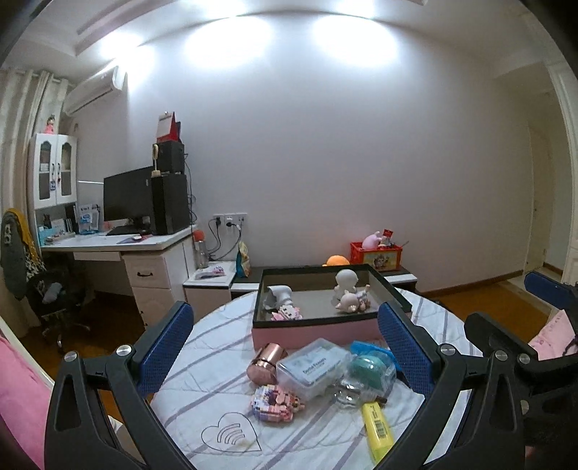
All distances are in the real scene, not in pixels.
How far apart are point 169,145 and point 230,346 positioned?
1271 millimetres

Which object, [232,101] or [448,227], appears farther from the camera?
[448,227]

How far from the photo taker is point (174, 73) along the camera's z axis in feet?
4.198

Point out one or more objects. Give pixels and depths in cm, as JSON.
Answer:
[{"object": "round table", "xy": [202, 405], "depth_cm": 21.4}]

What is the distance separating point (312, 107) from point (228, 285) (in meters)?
1.305

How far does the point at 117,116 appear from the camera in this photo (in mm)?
1346

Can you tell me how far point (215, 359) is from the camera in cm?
30.5

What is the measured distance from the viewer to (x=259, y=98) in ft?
4.437

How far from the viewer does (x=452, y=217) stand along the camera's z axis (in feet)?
5.041

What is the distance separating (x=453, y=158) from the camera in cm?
142.6

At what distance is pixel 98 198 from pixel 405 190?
2.657 meters

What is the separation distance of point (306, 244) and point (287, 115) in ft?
3.043

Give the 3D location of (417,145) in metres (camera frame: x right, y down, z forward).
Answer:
(1.050, -0.729, 1.416)

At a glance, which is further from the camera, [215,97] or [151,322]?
[215,97]

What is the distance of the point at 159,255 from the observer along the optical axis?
103.3 cm

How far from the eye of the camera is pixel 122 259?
1.042 metres

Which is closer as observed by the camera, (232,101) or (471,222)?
(232,101)

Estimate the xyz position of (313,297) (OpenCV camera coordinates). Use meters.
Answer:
(0.069, 0.140, 0.510)
